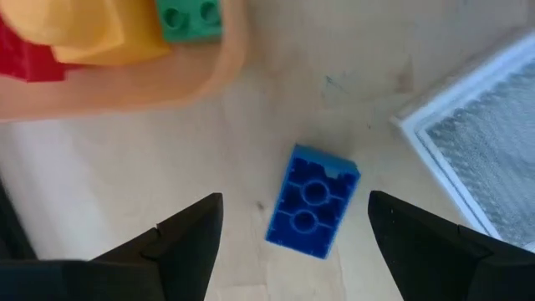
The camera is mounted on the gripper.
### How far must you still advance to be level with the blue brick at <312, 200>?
1.7 cm

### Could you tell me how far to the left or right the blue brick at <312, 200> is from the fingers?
right by 1.0 cm

